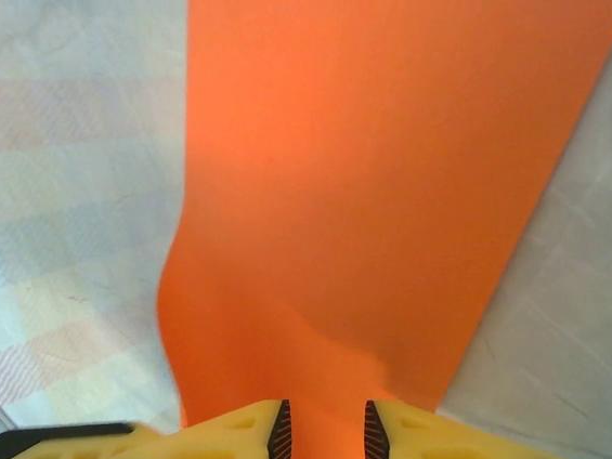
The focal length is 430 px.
Question: Tool tip moves 2in along its heading. Still short of the orange paper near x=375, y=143 afterwards?
Answer: No.

Question: My hand camera: how far up or down to the orange paper from my aim? Answer in a sentence.
Answer: Looking through the wrist camera, the vertical separation between the gripper's forward line and the orange paper is 2.2in up.

Question: How far does the orange paper sit to either side of the jaws? Answer in a sentence.
Answer: For the fingers to line up with the orange paper, the hand should shift 0.4in right.

